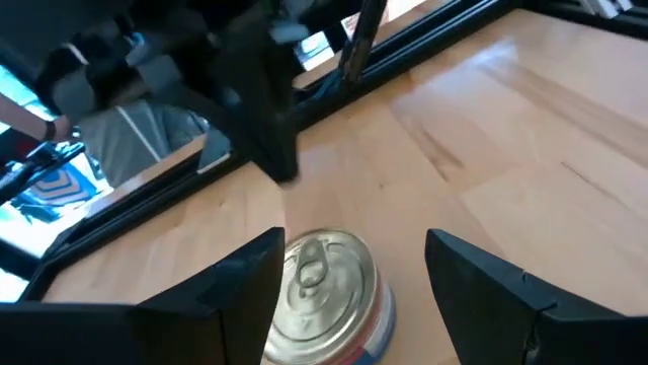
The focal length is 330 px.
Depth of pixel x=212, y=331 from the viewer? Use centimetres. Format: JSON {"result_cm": 5.4}
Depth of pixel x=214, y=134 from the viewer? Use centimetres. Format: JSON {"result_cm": 49.0}
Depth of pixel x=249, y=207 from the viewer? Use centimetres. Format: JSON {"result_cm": 35.8}
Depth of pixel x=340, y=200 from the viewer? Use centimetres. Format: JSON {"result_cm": 29.6}
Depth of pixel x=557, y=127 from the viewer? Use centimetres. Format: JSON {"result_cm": 23.8}
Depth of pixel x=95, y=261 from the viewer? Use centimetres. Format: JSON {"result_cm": 45.0}
